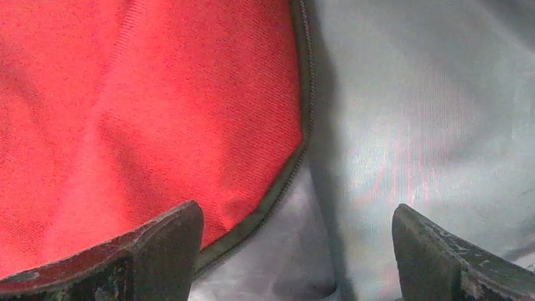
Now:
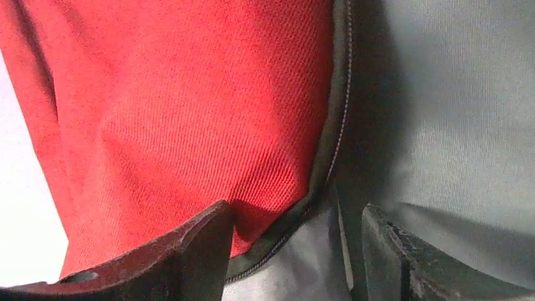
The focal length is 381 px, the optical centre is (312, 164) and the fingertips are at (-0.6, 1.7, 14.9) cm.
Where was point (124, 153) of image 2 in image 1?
[119, 141]
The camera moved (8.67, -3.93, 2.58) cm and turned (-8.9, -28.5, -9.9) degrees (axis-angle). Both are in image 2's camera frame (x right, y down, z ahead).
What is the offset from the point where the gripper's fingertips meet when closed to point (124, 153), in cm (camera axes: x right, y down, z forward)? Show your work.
In image 1: (119, 141)
Lens distortion: small
Without the rotation = (119, 141) rotated by (8.9, 28.5, 9.9) degrees = (331, 71)
Parallax in x = 331 − 124 = 207 px
Pixels from centre = 331 − 312 = 19 px
Depth = (focal length × move right − pixels from centre × move ahead) / parallax = (381 × 8.67 − 19 × 2.58) / 207 = (3303.27 − 49.02) / 207 = 3254.25 / 207 = 15.7 cm
Right of the camera = (x − centre x) × depth / focal length = (124 − 312) × 15.7 / 381 = -7.7 cm
Down from the camera = (y − centre y) × depth / focal length = (153 − 164) × 15.7 / 381 = -0.5 cm
From the fingertips = (right, down, depth) − fingertips = (-7.7, -0.5, 15.7) − (-0.6, 1.7, 14.9) = (-7.1, -2.2, 0.8) cm
Between the fingers? no
